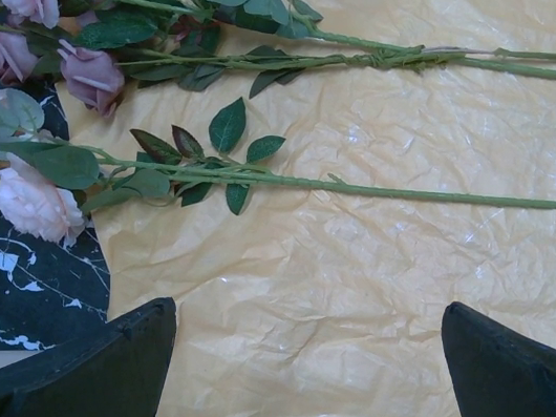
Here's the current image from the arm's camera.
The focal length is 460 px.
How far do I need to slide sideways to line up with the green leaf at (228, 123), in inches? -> 2.4 inches left
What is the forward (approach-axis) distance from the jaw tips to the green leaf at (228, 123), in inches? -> 8.2 inches
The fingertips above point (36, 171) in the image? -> no
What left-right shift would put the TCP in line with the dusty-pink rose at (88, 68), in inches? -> 5.9 inches left
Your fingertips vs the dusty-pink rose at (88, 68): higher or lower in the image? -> lower
